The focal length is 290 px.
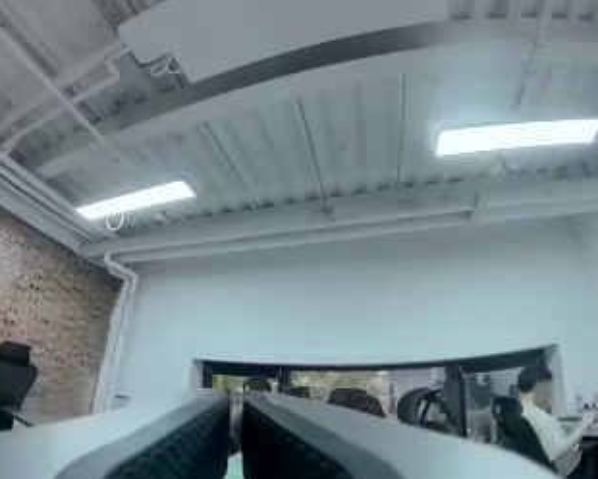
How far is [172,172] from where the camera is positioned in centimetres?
246.9

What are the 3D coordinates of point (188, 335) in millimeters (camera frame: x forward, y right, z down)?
(2807, -1147, 1022)

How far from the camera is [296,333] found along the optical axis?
8.714ft

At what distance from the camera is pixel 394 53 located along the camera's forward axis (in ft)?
4.37

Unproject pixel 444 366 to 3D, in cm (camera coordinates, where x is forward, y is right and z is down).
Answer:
(239.5, 131.8, 110.1)

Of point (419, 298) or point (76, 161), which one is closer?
point (76, 161)

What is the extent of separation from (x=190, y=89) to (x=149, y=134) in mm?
404

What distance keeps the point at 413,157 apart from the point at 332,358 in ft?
6.12

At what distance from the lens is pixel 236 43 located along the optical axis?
1223 mm

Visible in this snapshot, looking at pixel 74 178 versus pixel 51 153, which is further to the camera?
pixel 74 178

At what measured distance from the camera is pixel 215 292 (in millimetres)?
2975

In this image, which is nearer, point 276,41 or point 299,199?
point 276,41

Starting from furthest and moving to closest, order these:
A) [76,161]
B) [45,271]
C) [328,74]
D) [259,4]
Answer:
1. [45,271]
2. [76,161]
3. [328,74]
4. [259,4]

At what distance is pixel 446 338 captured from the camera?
2375 millimetres

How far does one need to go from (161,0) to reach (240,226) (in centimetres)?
177.7

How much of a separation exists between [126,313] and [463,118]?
3.75 meters

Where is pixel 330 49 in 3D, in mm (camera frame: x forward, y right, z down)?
(1466, 209, -1056)

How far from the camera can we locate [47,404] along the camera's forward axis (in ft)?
6.43

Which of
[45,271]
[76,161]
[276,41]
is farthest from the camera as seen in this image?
[45,271]

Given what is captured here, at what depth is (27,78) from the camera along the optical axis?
132.0 cm

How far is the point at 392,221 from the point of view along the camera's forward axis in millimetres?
2374

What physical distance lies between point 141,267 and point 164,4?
305.3 cm

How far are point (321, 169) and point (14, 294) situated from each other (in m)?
3.08
